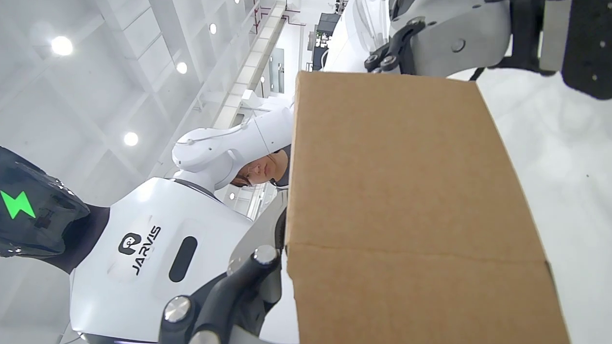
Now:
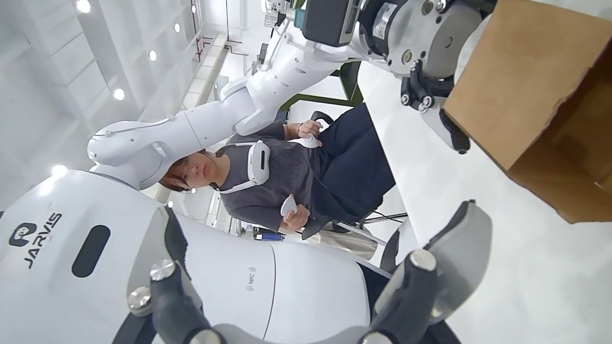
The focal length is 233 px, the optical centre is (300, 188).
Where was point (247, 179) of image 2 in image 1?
hidden
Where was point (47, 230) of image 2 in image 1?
[150, 242]
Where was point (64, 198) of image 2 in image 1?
[161, 210]
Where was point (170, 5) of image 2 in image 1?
out of view
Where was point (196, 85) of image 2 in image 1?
[252, 58]
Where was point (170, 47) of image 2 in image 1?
[230, 19]
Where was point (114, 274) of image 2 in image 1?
[200, 280]
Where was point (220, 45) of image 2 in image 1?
[278, 15]
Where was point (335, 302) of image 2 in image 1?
hidden
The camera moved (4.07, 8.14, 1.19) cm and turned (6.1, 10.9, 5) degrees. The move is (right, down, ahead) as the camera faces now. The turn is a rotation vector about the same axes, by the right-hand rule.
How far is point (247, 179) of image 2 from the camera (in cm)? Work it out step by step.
Same point in image 1: hidden, so can't triangulate
Estimated depth ≈ 89.8 cm
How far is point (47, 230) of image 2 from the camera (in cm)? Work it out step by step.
Same point in image 1: (150, 242)
Lens distortion: too large to triangulate
Estimated depth ≈ 26.4 cm
